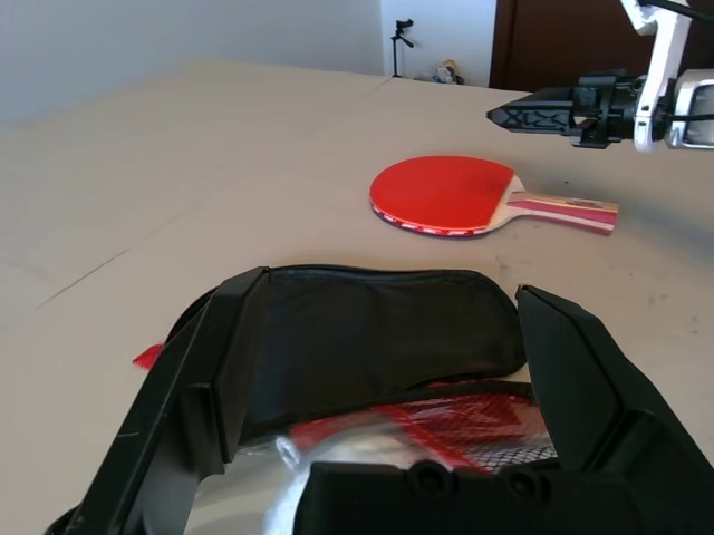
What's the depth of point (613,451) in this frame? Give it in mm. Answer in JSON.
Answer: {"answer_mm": 83}
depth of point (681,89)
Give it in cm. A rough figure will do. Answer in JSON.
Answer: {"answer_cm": 33}
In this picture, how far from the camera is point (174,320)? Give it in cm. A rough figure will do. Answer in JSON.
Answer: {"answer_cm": 37}
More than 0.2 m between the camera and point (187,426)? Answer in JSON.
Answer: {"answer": false}
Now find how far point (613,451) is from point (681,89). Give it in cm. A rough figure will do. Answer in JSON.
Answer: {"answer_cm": 36}
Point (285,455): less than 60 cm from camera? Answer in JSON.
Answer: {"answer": true}
